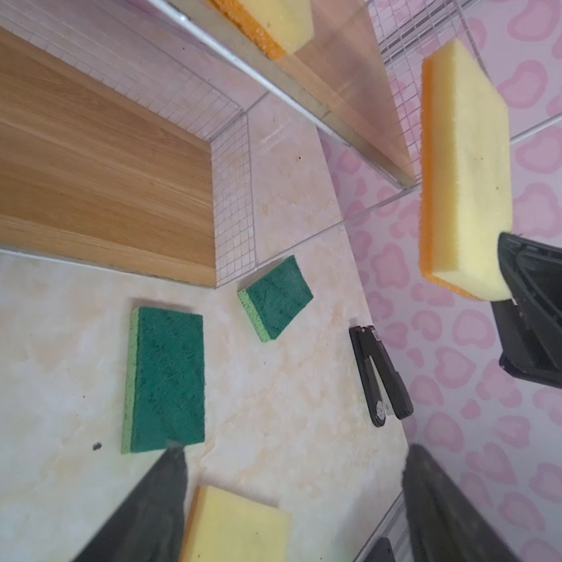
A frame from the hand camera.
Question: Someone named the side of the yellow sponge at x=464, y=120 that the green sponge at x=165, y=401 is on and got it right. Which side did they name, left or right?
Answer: Left

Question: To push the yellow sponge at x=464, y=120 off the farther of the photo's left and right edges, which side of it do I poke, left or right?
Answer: Right

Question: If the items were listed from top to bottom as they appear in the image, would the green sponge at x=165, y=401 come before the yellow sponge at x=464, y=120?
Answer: No

